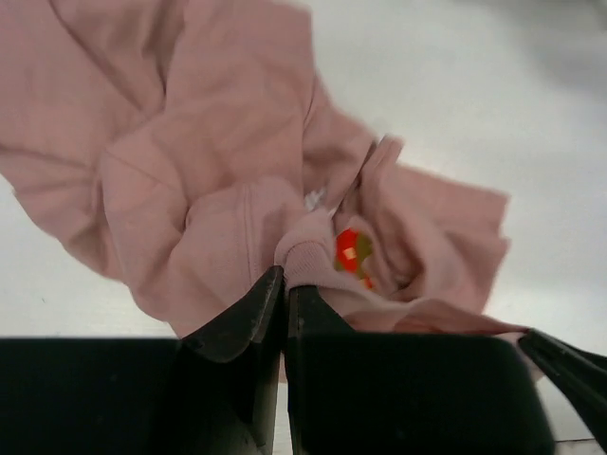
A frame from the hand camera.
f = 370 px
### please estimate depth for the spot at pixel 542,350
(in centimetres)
21.0 cm

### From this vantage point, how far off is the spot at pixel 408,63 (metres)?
0.298 m

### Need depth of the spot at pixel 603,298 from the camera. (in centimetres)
36.8 cm

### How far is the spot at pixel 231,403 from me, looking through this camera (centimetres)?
6.4 cm

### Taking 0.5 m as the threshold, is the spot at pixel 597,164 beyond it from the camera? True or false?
False

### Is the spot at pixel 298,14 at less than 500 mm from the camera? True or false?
True

